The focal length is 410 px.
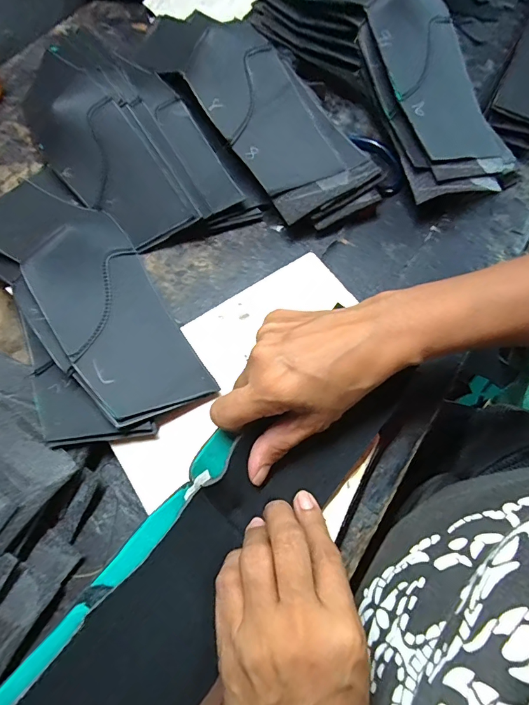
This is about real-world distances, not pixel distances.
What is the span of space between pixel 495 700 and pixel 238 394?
0.18 meters

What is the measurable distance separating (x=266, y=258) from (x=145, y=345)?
0.475 feet

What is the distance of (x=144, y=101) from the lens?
1.267 feet

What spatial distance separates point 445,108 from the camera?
0.38 m

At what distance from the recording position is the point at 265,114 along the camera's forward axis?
37.7cm

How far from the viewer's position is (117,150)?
1.250 ft

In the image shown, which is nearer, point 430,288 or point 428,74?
point 430,288

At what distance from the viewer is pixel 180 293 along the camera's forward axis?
369mm

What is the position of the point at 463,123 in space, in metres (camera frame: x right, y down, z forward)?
(0.183, -0.211, 0.379)

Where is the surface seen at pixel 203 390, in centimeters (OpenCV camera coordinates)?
(-4.4, 2.8, 29.9)

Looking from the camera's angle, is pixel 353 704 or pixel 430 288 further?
pixel 430 288

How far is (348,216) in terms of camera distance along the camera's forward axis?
0.38 meters

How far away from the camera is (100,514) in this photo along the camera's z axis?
0.30m

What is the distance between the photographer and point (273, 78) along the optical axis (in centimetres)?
38.0

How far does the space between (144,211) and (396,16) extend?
0.28 meters

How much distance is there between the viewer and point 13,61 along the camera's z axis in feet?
1.63

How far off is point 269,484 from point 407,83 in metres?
0.36

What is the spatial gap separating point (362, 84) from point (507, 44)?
0.764 feet

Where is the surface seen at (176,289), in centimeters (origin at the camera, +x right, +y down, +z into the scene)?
(-7.9, -5.7, 37.1)

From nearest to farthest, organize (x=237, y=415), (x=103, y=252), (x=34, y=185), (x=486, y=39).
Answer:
(x=237, y=415) < (x=103, y=252) < (x=34, y=185) < (x=486, y=39)

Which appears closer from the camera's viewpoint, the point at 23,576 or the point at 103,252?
the point at 23,576

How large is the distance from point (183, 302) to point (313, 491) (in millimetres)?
196

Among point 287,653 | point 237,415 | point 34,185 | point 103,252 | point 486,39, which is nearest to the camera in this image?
point 287,653
